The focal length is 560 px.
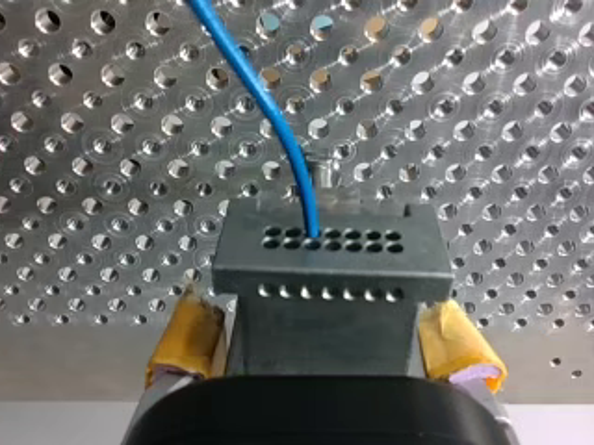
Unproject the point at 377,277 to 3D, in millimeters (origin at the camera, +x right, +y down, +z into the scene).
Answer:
(17, 12, 118)

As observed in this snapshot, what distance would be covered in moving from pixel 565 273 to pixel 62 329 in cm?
26.3

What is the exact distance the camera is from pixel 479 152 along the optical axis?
0.793 ft

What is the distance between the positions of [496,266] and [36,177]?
0.720ft

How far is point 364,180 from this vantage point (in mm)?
248

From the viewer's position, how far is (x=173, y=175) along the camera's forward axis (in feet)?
0.814

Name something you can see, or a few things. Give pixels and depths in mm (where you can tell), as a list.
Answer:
- grey connector [333,254]: 123 mm
- blue cable [281,119]

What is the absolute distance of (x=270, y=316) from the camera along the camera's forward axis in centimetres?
12.4

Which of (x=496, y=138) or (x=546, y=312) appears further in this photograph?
(x=546, y=312)

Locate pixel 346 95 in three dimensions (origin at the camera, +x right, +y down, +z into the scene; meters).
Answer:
(0.020, -0.051, 0.226)

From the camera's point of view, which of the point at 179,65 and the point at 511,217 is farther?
the point at 511,217

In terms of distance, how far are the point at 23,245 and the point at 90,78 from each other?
0.314 ft

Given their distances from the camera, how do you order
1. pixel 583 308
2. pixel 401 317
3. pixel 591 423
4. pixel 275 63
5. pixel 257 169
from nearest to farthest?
1. pixel 401 317
2. pixel 275 63
3. pixel 257 169
4. pixel 583 308
5. pixel 591 423

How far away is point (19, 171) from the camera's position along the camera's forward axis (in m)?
0.247

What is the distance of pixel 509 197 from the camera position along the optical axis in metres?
0.252

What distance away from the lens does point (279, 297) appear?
0.401 feet

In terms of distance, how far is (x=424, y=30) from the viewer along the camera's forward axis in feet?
0.693

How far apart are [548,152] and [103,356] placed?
0.253 m
